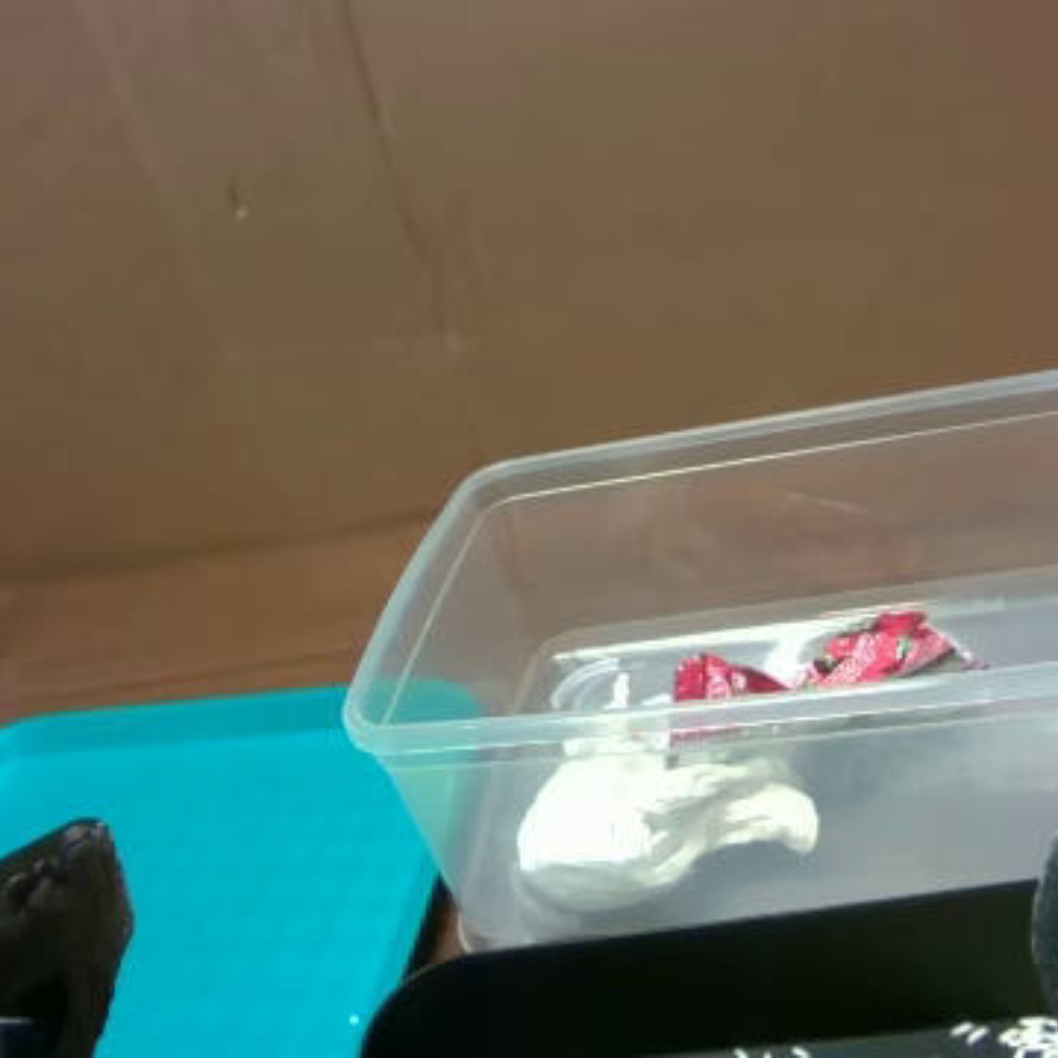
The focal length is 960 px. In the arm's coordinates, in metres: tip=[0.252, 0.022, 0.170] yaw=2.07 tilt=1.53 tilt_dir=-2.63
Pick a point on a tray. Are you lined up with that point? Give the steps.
Tray: pixel (274, 856)
Spot straight below the gripper: below the image
Error right in the image ≈ -0.169 m
Error up in the image ≈ 0.213 m
Image right, in the arm's axes = (cos(yaw), sin(yaw)) = (cos(2.07), sin(2.07)) = (-0.479, 0.878)
Image up, in the arm's axes = (-sin(yaw), cos(yaw)) = (-0.878, -0.479)
Move = error right × image right + error up × image up = -0.169 × (-0.479, 0.878) + 0.213 × (-0.878, -0.479) = (-0.106, -0.250) m
New position = tip + move = (0.252, 0.022) + (-0.106, -0.250) = (0.146, -0.228) m
Distance to move = √((-0.106)² + (-0.250)²) = 0.272 m
Lined up (within 0.02 m)? 0.272 ≥ 0.02, so no
